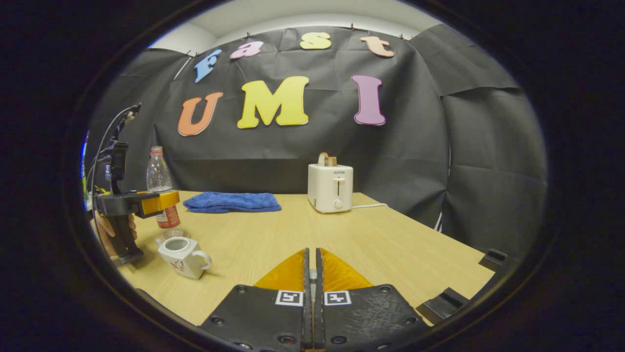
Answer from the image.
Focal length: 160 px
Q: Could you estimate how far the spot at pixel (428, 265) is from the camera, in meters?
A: 0.179 meters
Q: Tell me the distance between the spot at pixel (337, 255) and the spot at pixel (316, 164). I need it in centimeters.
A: 44.4 centimeters
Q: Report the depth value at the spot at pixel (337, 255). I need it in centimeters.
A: 25.6 centimeters
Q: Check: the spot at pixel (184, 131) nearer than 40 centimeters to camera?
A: No
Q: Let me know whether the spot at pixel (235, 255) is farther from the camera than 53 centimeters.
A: No
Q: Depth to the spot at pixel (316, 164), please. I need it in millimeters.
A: 636 millimeters
